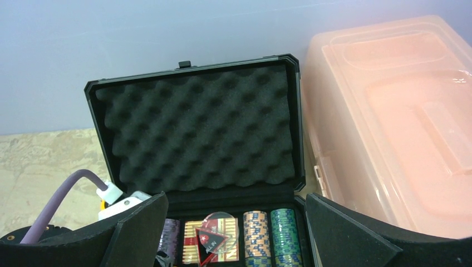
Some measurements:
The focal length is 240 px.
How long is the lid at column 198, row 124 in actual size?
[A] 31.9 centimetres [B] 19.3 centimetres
A
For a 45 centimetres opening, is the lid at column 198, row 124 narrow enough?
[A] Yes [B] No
A
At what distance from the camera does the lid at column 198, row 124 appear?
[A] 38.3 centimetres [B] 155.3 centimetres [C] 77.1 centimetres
A
